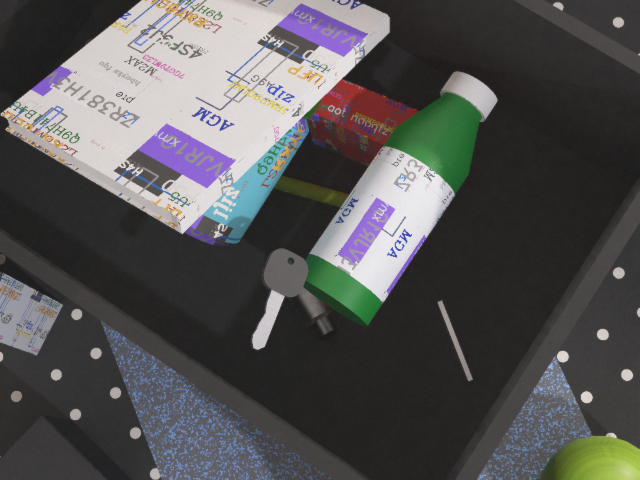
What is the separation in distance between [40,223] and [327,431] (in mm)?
231

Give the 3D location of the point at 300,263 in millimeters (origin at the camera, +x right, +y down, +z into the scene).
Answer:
(-10, 13, 644)

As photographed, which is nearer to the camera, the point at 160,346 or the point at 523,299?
the point at 160,346

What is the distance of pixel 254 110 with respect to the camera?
615 mm

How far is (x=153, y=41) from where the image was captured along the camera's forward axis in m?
0.65

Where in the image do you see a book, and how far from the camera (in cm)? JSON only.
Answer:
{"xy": [191, 94], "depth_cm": 62.4}

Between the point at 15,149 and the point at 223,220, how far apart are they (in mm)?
194

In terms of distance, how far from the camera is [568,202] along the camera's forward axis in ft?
2.50

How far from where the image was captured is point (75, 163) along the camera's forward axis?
0.61 m

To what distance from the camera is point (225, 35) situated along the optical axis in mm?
652

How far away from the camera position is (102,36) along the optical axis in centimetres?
65.4

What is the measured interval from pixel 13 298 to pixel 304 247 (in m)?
0.19

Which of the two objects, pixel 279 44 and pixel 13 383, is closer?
pixel 279 44

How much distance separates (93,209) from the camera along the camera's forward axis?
30.80 inches

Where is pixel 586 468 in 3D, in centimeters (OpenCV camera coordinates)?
(14.9, 12.8, 67.0)

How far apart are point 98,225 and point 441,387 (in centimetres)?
24.4

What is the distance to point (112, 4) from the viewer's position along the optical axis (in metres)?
0.81

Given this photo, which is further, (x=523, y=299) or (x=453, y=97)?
(x=523, y=299)
